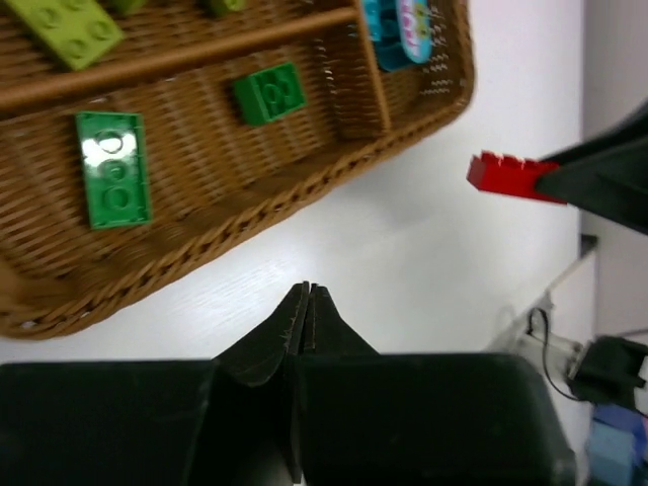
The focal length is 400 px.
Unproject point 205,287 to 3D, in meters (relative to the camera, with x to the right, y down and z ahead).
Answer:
(-0.090, 0.032, 0.291)

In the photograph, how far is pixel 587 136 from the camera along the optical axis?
0.705 metres

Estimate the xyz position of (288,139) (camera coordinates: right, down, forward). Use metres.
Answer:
(-0.031, -0.082, 0.311)

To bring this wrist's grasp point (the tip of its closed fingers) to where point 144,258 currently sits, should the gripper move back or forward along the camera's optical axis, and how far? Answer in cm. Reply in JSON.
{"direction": "forward", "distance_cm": 6.8}

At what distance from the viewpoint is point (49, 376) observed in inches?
1.30

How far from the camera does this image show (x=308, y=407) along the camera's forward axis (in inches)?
1.27

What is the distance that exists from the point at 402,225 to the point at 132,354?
0.908 ft

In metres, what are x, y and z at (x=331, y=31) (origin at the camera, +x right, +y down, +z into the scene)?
(0.003, -0.157, 0.293)

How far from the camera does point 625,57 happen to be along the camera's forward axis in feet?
2.073

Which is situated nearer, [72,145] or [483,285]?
[72,145]

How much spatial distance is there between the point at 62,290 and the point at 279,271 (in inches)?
6.28

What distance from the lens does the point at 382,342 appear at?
1.397ft

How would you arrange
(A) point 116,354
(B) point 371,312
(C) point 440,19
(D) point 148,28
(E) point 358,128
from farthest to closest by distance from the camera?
(B) point 371,312, (C) point 440,19, (E) point 358,128, (A) point 116,354, (D) point 148,28

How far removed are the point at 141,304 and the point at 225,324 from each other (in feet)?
0.216

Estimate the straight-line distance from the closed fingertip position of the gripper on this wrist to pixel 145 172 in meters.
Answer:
0.144

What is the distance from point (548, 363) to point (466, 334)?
0.500ft

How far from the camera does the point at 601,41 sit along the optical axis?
64.5 cm

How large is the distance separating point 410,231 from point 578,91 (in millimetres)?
455

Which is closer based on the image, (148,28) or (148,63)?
(148,63)

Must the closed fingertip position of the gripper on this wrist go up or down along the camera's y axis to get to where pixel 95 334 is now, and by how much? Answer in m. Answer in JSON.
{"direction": "down", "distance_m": 0.040}

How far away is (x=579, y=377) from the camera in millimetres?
531

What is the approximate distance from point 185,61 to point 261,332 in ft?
0.563

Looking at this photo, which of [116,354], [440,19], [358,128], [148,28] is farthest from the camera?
[440,19]

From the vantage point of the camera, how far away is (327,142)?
0.335 meters

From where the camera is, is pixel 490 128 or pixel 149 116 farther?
pixel 490 128

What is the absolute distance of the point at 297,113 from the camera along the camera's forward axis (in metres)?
0.313

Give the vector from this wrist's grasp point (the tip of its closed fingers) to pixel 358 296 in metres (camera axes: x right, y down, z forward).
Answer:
(0.038, 0.034, 0.244)
